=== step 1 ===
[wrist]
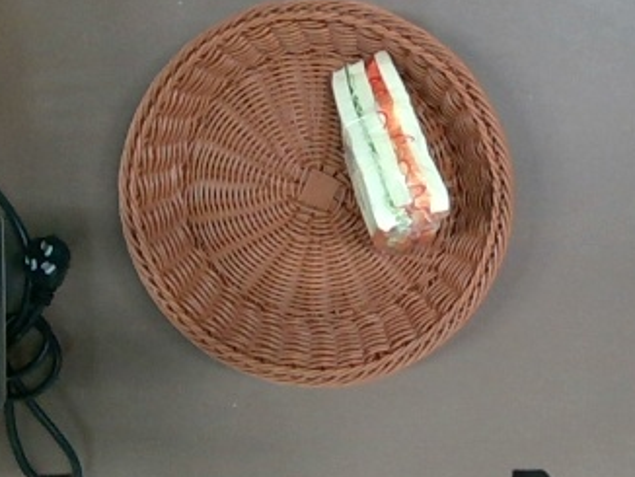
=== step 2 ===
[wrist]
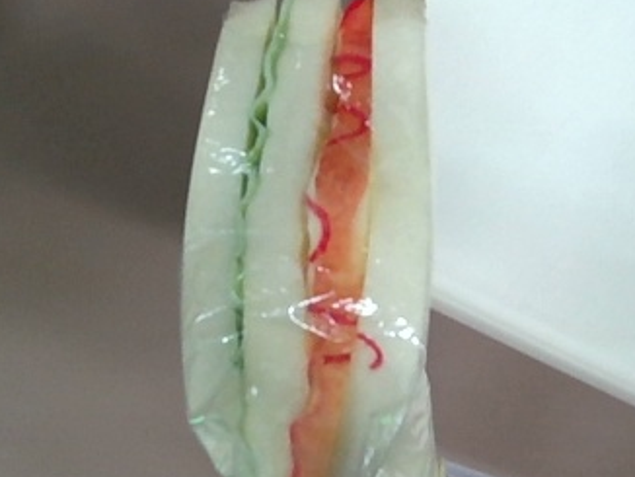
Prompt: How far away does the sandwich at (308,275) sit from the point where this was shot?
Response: 138 mm

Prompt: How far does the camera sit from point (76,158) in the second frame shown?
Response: 452 mm

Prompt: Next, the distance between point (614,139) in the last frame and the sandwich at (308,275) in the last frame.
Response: 307 mm

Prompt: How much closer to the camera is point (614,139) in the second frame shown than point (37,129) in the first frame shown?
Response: 232 mm

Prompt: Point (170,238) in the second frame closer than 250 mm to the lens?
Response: No

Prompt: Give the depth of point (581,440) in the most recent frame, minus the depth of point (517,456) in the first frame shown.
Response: -172 mm

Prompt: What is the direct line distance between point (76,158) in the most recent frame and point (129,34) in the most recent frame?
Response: 83 mm

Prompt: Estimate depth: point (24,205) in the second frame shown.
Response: 470 mm

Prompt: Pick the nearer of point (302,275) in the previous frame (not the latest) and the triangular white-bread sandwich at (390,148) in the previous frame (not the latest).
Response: The triangular white-bread sandwich at (390,148) in the previous frame (not the latest)

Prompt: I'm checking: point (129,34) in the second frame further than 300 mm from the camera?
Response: Yes

